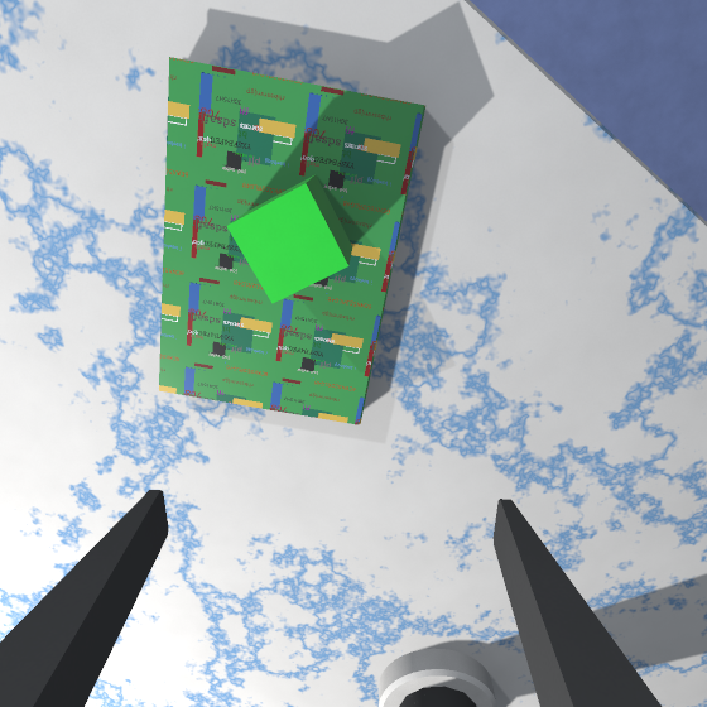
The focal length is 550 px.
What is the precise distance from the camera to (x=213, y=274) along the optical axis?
11.39 inches

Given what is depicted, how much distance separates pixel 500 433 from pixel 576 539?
10.1 centimetres

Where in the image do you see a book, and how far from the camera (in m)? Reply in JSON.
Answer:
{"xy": [241, 168], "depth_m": 0.267}

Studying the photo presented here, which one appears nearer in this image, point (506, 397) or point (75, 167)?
point (75, 167)

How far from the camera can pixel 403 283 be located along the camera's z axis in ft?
0.996

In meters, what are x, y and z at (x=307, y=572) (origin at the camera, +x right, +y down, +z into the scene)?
(-0.033, 0.157, 0.391)

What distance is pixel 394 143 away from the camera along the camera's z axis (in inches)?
10.23

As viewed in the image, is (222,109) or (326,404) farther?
(326,404)

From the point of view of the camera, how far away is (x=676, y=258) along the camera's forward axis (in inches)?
11.49

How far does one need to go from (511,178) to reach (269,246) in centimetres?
13.1

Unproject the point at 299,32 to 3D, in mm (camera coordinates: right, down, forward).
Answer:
(-25, -152, 258)

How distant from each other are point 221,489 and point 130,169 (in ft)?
0.673

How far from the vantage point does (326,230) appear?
238 mm

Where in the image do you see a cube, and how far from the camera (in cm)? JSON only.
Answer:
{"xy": [293, 240], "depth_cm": 24.0}

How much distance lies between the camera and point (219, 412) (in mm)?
342

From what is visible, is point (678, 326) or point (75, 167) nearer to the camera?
point (75, 167)

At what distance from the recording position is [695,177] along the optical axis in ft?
3.520

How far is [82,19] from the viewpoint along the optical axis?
0.259m

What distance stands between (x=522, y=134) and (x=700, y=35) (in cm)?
100.2
